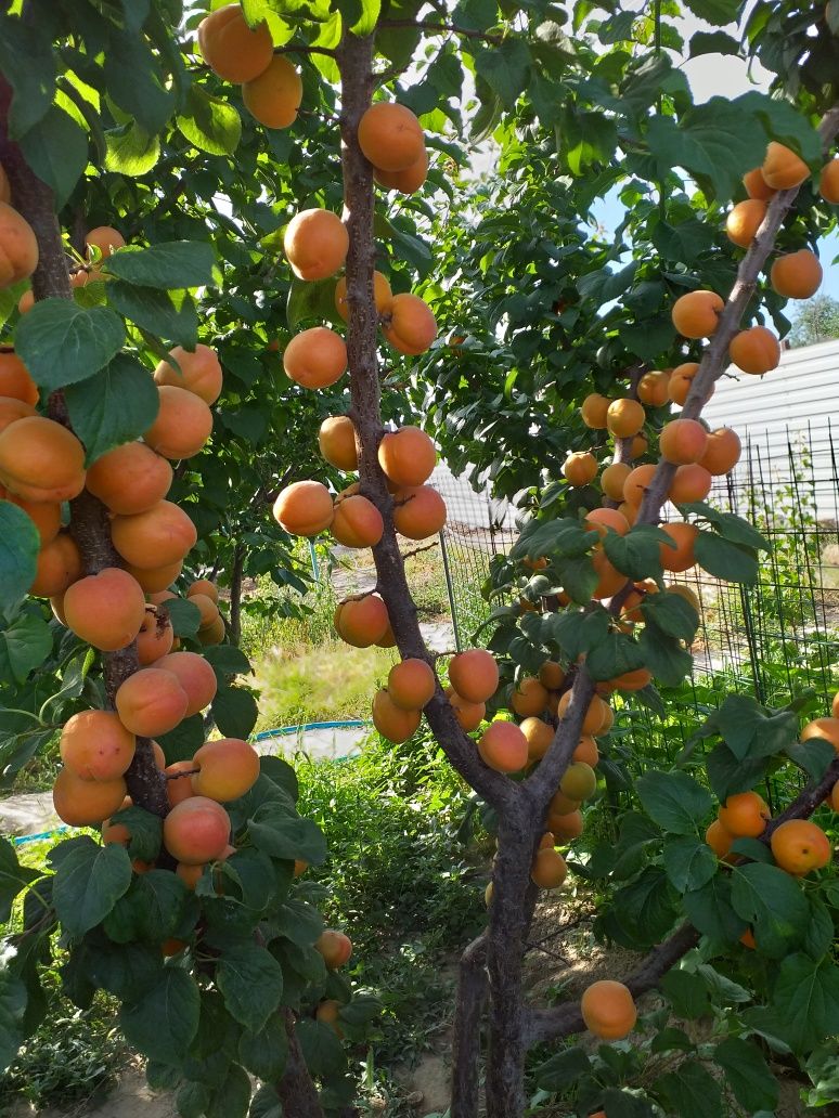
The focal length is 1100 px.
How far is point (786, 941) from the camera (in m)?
0.76
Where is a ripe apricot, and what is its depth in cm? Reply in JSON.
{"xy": [130, 479], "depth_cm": 59.6}
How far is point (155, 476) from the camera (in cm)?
60.4
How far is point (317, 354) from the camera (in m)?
0.74
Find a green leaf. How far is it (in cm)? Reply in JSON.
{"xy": [67, 341], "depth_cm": 53.0}
